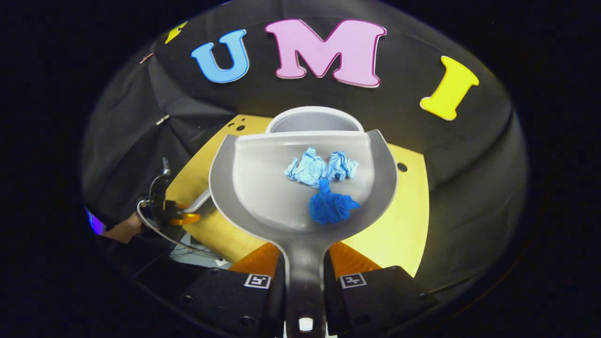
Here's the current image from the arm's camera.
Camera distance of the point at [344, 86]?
41.1 cm.
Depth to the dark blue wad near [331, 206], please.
15.6 cm.
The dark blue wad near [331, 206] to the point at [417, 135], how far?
57.3 cm.
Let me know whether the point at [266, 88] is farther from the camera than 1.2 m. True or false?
False.
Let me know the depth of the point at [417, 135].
45.7 cm.
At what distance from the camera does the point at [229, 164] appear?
17.8 cm.
